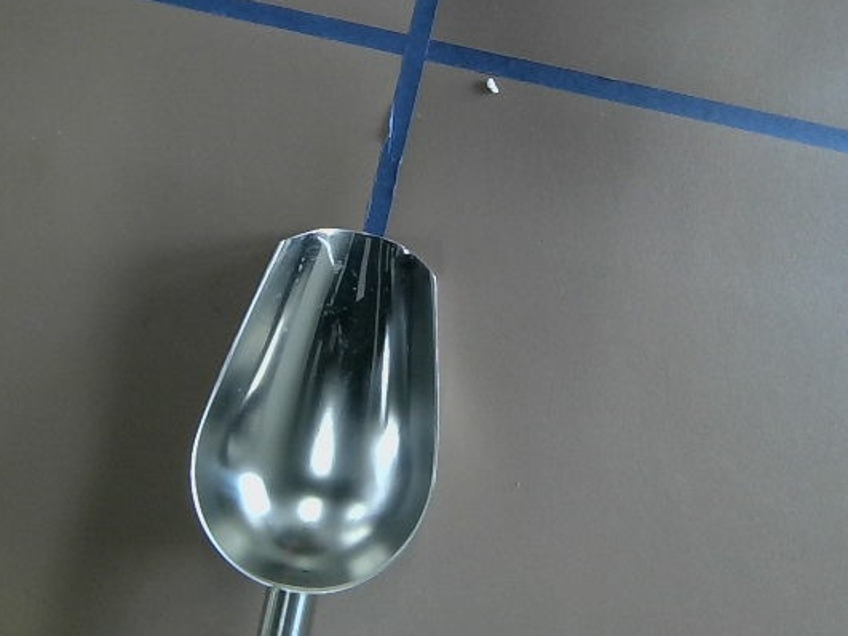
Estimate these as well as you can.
The real width of the metal scoop at (315, 421) is roughly 9.5 centimeters.
Physically, the metal scoop at (315, 421) is about 15.1 centimeters in length.
From the viewpoint of this photo, the metal scoop at (315, 421) is 31.5 centimeters away.
